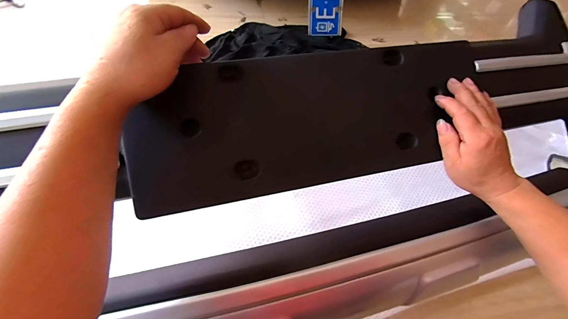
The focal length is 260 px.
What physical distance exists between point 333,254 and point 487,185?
21.4 centimetres

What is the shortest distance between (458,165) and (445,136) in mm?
41

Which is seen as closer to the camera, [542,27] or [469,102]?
[469,102]

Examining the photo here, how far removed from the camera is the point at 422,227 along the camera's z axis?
0.36 meters

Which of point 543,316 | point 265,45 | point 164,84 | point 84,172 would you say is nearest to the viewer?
point 84,172

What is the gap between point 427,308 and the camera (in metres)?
0.59

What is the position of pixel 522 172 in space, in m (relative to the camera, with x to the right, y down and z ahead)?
(0.786, 0.042, 0.865)

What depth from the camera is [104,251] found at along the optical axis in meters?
0.24

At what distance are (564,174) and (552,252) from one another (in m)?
0.33

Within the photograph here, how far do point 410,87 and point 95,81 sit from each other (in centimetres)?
36.4

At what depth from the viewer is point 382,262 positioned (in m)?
0.34

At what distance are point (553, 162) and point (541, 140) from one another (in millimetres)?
112

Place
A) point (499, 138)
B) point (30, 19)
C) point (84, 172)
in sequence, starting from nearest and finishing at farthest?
point (84, 172), point (499, 138), point (30, 19)

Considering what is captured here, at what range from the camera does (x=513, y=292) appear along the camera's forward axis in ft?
1.98

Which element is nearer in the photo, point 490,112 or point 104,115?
point 104,115

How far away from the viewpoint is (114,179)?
0.25 metres

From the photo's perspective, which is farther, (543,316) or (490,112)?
(543,316)

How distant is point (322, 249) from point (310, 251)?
0.02 metres

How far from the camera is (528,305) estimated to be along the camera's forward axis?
588 millimetres

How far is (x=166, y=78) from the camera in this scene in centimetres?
24.9

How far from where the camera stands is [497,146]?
0.32 metres

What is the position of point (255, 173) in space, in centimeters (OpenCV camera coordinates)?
(-3.3, 1.7, 31.2)

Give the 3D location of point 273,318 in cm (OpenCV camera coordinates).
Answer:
(-1.2, 18.5, 30.5)
